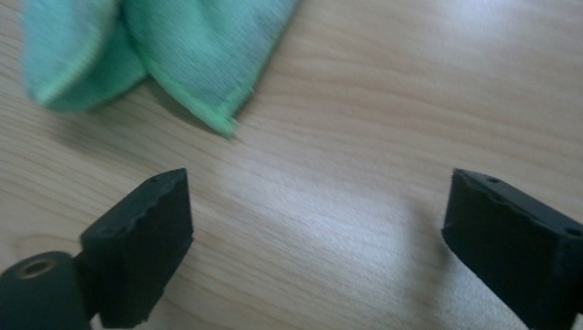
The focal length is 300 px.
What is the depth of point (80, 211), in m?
0.109
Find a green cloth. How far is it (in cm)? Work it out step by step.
Position in the image: (200, 43)
Edges: (24, 68), (261, 68)
Size in the image = 261 − 24 = 237 px
Real size ≈ 9.3 cm
Depth = focal length × real size / size in the image = 300 × 9.3 / 237 = 11.8 cm
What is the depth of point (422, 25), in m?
0.147
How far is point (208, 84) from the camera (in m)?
0.121
